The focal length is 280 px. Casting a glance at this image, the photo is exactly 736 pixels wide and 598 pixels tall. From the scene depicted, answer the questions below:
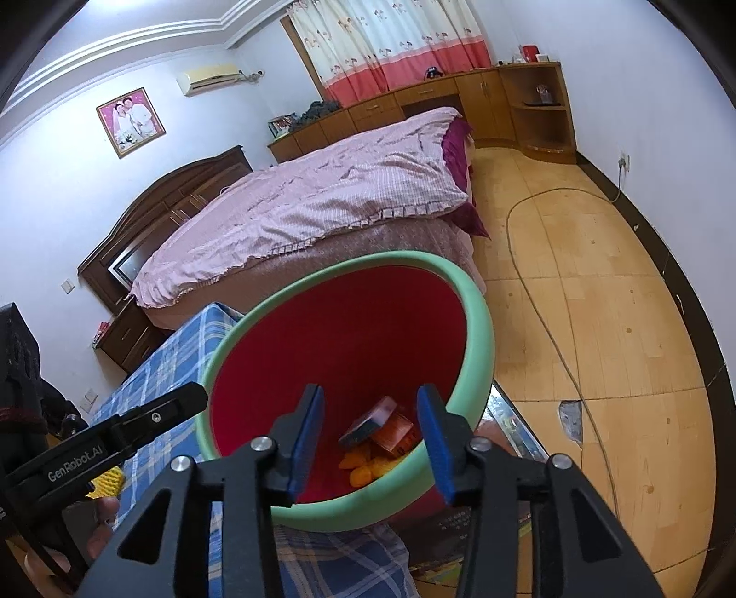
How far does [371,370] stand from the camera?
0.35m

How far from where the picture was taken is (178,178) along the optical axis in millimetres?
1856

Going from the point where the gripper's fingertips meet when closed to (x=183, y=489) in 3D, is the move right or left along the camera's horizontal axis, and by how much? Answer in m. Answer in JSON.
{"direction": "left", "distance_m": 0.051}

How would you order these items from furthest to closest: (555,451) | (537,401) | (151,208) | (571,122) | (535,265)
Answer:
(151,208)
(571,122)
(535,265)
(537,401)
(555,451)

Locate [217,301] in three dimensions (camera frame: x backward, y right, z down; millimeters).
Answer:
(-1003, -601, -73)

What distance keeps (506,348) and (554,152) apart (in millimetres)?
1752

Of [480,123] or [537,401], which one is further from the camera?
[480,123]

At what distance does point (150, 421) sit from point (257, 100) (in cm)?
401.9

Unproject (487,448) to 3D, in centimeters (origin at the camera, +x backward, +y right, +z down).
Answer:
(-7.2, 3.5, 3.8)

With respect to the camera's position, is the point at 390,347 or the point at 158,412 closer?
the point at 158,412

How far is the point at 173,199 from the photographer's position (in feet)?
6.07

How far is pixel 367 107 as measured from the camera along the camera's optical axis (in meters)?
2.27

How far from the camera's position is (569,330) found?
0.71m

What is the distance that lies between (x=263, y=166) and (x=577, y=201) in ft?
10.37

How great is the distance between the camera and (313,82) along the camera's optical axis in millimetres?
2412

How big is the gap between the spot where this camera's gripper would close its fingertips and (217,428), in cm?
15.2

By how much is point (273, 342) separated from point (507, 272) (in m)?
0.97

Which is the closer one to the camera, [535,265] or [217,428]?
[217,428]

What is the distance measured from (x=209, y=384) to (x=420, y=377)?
240mm

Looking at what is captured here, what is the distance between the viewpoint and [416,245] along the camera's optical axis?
1.988 ft

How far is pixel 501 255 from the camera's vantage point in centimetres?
106.1

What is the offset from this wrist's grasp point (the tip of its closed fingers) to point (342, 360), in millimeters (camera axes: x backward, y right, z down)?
(-208, -34, 13)

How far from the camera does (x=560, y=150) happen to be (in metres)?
1.43

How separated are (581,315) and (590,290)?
0.440 feet

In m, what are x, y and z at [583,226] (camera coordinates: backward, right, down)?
(-0.989, 1.001, -0.437)

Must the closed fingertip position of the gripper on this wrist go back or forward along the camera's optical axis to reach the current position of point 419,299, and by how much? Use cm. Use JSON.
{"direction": "forward", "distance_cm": 12.6}

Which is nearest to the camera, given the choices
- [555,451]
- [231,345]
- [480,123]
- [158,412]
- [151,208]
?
[158,412]
